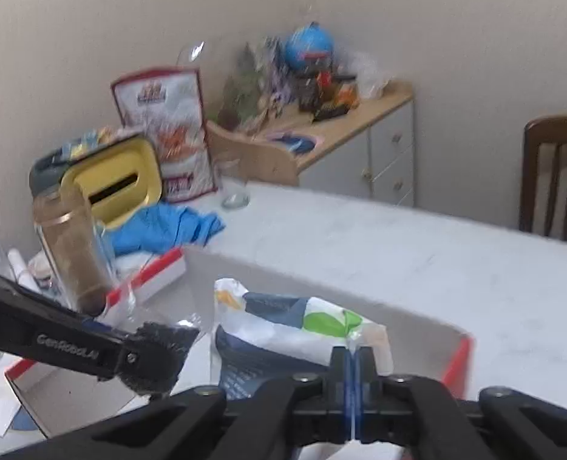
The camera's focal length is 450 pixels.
1. What is the depth value of the spot at column 377, row 271? A rough figure will do.
~520mm
2. the spot at column 138, row 370 further from lens than the spot at column 292, row 342
yes
3. How much distance separates the camera from the spot at column 10, row 41? A rough figure will do.
~625mm
